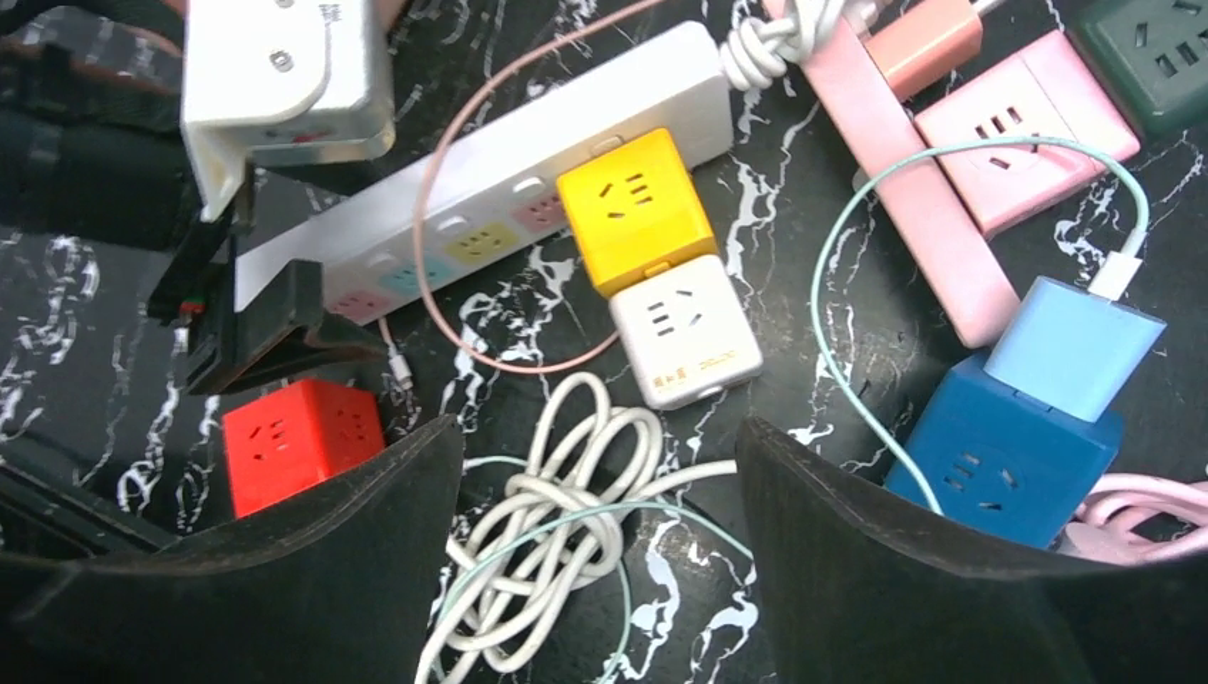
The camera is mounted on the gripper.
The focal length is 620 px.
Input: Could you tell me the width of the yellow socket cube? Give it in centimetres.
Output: 5.8 centimetres
